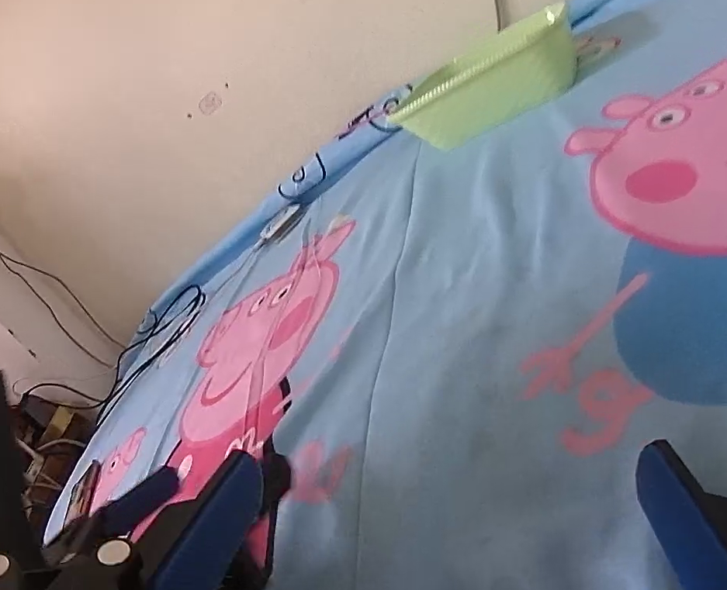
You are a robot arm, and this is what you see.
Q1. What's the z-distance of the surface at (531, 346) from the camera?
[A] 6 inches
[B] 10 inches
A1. [A] 6 inches

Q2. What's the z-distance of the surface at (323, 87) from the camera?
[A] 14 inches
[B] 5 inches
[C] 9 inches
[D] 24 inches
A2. [D] 24 inches

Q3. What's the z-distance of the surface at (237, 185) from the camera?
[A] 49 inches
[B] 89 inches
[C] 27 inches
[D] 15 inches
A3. [C] 27 inches

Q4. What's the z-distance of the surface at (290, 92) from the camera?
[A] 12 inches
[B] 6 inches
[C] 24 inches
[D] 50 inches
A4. [C] 24 inches

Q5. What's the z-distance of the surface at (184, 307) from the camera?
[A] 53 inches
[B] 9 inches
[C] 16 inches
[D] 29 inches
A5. [D] 29 inches

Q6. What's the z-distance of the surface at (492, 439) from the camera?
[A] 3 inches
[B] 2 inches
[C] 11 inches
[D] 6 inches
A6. [D] 6 inches

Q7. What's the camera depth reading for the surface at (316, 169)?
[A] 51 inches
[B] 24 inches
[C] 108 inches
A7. [B] 24 inches

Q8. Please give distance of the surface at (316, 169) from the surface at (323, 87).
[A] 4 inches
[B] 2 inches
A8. [A] 4 inches

